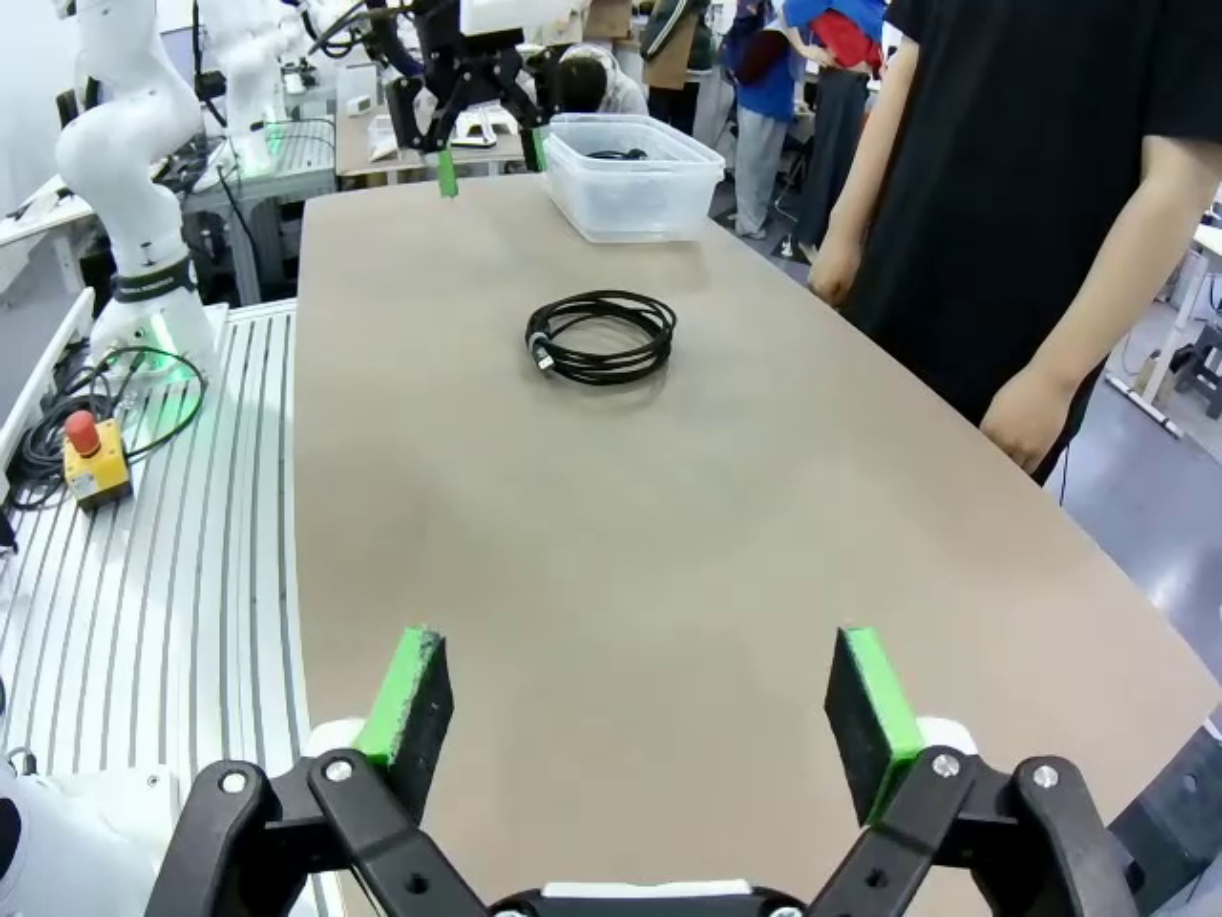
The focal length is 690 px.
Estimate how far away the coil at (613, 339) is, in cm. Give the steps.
Real span ≈ 13.9 cm
Edge pixels: (524, 339), (673, 339)
Span in pixels = 673 − 524 = 149 px
Depth = focal length × real span ÷ span in pixels = 690 × 13.9 ÷ 149 = 64.4 cm
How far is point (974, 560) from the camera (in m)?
0.469
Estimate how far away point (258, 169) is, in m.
1.679
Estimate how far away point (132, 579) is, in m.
0.569
